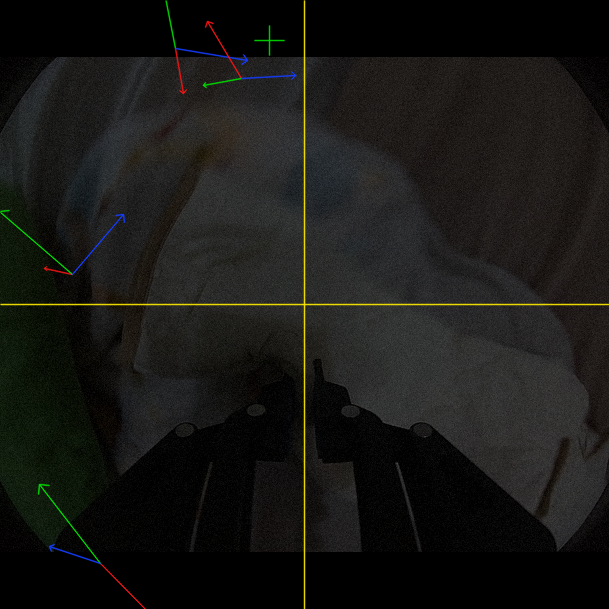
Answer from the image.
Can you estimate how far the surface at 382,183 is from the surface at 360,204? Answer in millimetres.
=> around 57 mm
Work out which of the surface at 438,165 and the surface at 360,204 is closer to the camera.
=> the surface at 360,204
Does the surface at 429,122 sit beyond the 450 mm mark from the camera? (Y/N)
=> N
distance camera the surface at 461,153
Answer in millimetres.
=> around 217 mm
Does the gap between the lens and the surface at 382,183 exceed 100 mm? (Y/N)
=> Y
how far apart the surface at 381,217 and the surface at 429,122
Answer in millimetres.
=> around 183 mm
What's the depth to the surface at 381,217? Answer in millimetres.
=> around 240 mm
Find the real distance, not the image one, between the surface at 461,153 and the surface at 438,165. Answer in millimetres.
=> around 45 mm
